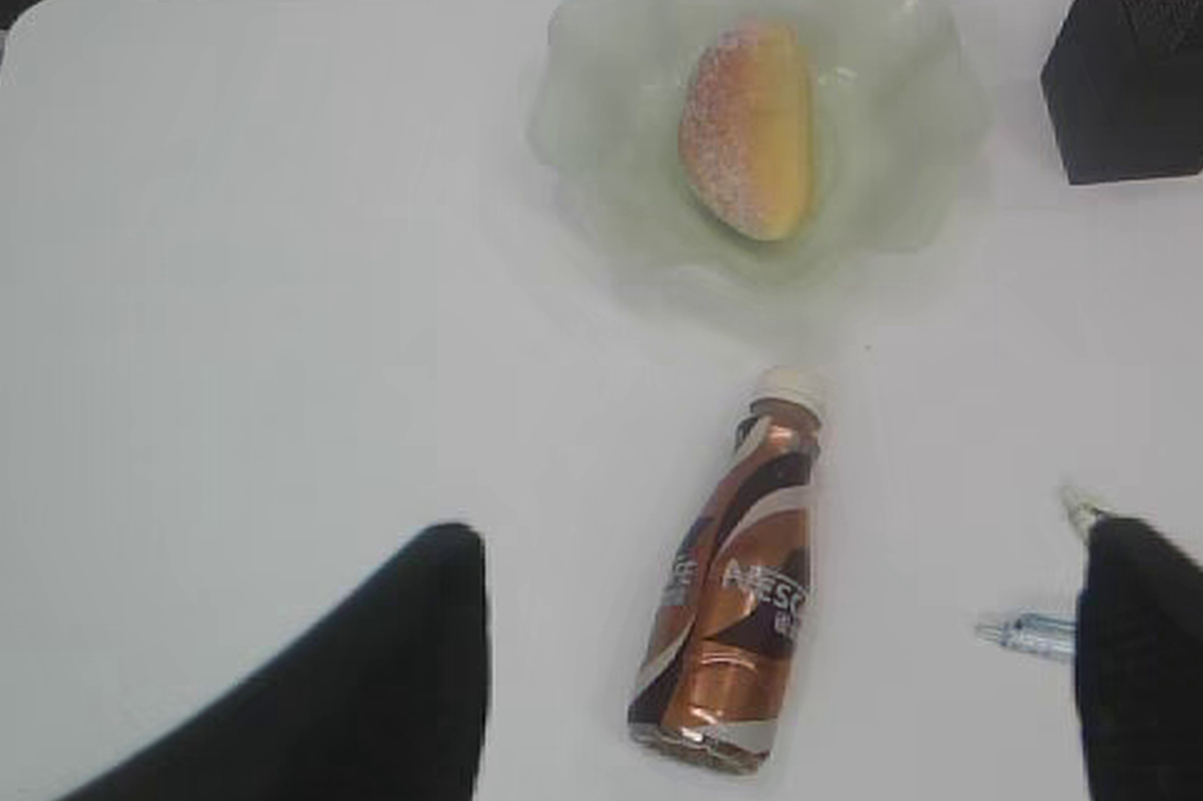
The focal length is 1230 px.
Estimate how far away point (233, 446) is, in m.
0.554
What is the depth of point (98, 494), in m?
0.542
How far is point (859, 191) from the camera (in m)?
0.624
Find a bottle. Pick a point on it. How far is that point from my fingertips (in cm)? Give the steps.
Where the fingertips would meet: pixel (782, 608), depth ≈ 12.0 cm
Bottle: pixel (716, 669), depth ≈ 46.2 cm
Ahead = object depth - fingertip depth = 46.2 - 12.0 = 34.2 cm
Right of the fingertips ≈ -1.8 cm
Down from the fingertips ≈ 11.3 cm
Straight-line distance = √(ahead² + right² + down²) = √(34.2² + (-1.8)² + 11.3²) = 36.1 cm
